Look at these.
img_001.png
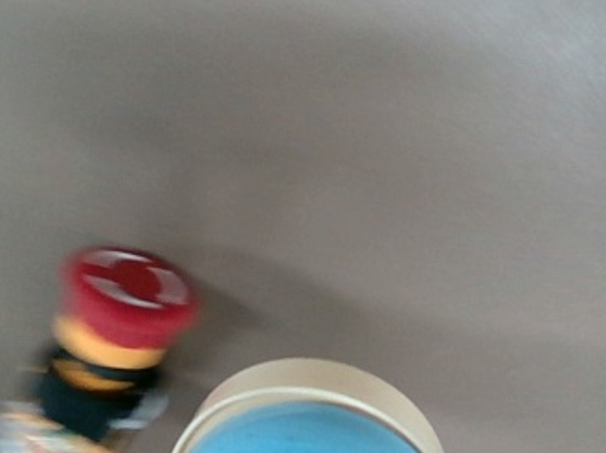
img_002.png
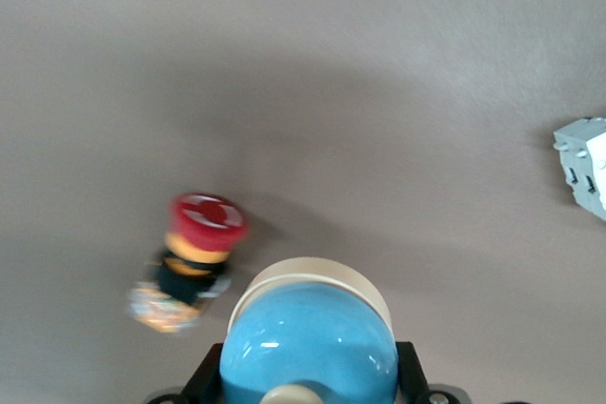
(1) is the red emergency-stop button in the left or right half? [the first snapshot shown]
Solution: Left
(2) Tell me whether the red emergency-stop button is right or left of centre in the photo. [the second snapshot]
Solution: Left
